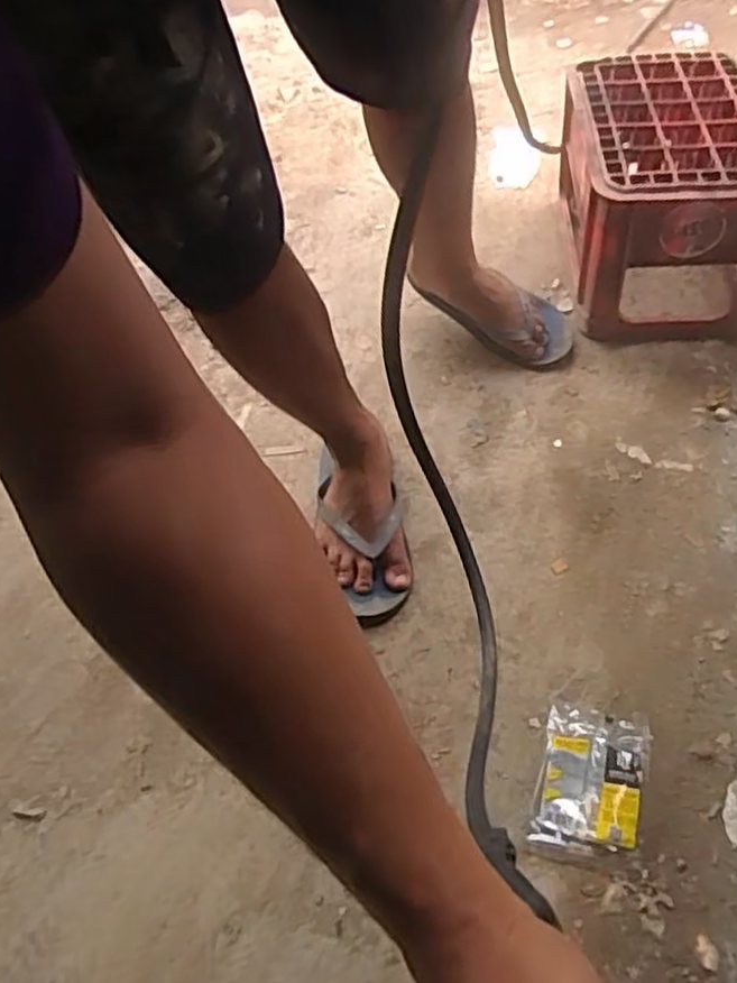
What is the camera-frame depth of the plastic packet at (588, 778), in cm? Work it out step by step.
Edges: (599, 712), (576, 855)
Physical size parallel to the image plane ~ 15.3 cm
Apparent size = sqrt((599 - 576)**2 + (855 - 712)**2) = 145 px
Focal length ~ 760 px
Depth = focal length * physical size / apparent size = 760 * 15.3 / 145 = 80.2 cm
